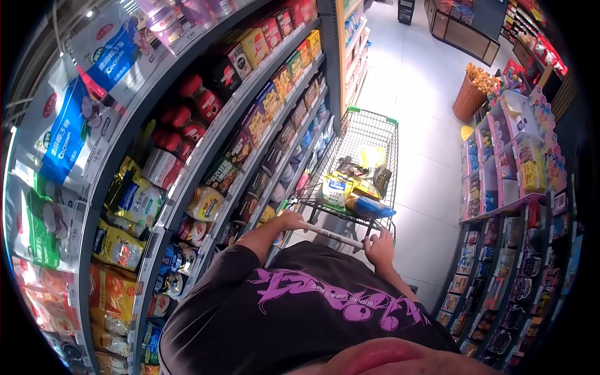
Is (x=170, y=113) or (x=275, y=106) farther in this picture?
(x=275, y=106)

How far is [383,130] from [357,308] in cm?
128.2

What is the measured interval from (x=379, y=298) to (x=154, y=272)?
67.9 cm

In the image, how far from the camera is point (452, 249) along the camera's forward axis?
1335 millimetres

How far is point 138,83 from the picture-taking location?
32.6 cm

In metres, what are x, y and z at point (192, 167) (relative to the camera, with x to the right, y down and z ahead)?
(-0.314, -0.027, 0.538)

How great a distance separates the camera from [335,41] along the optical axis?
3.090 ft

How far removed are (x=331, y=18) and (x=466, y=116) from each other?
1922 mm

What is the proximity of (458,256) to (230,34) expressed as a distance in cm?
226.5

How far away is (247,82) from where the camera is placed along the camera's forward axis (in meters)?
0.606

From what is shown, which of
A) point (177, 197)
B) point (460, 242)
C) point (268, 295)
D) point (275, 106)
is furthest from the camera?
point (460, 242)

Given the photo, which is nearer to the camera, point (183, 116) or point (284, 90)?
point (183, 116)

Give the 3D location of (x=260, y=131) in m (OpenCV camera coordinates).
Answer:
(-0.148, -0.197, 0.817)

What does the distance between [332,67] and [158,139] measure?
3.735ft

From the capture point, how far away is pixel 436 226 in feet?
5.371

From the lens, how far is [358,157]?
4.465 ft

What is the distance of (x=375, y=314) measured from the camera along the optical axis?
235mm

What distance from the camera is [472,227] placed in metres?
1.143

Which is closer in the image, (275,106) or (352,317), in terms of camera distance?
(352,317)

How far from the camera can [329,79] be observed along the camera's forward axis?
1279 millimetres

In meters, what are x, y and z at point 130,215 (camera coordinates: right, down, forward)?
(-0.505, 0.120, 0.425)

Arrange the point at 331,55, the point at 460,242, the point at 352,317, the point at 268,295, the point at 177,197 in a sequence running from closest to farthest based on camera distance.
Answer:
the point at 352,317 < the point at 268,295 < the point at 177,197 < the point at 331,55 < the point at 460,242

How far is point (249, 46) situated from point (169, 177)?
50.0 cm
